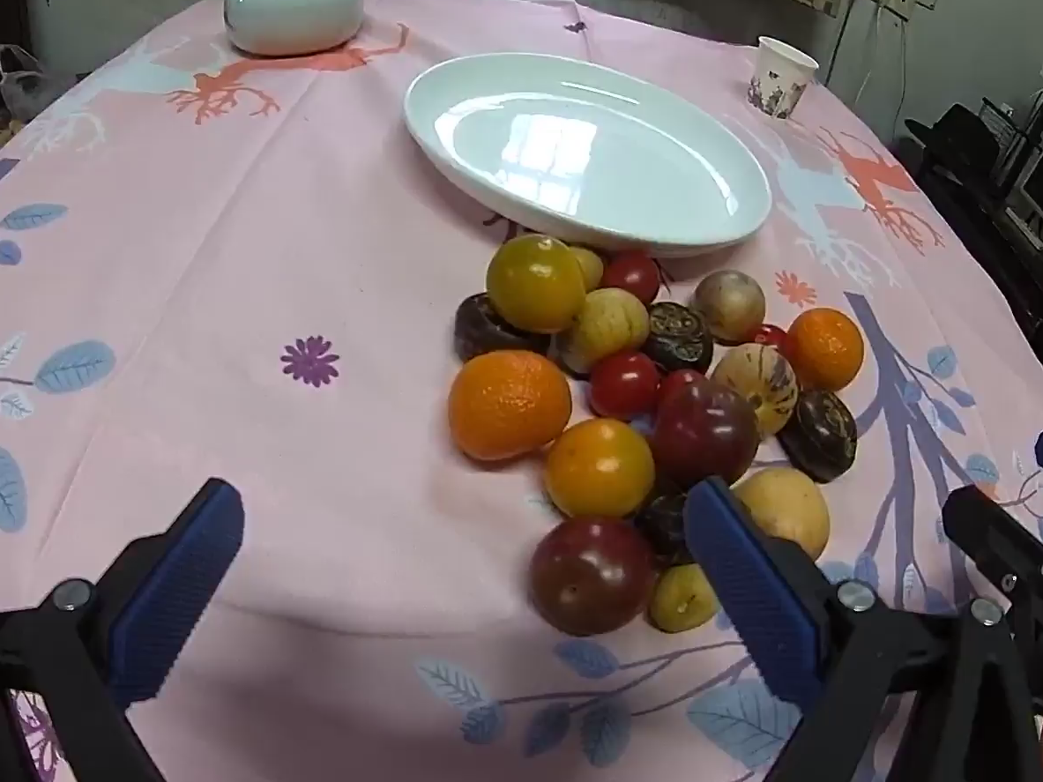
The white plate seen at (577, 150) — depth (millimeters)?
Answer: about 360 millimeters
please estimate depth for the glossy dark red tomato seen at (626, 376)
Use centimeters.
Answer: about 21.3 centimeters
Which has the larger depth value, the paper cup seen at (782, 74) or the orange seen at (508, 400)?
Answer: the paper cup
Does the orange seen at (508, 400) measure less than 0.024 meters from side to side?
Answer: no
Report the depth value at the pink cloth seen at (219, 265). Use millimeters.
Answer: about 251 millimeters
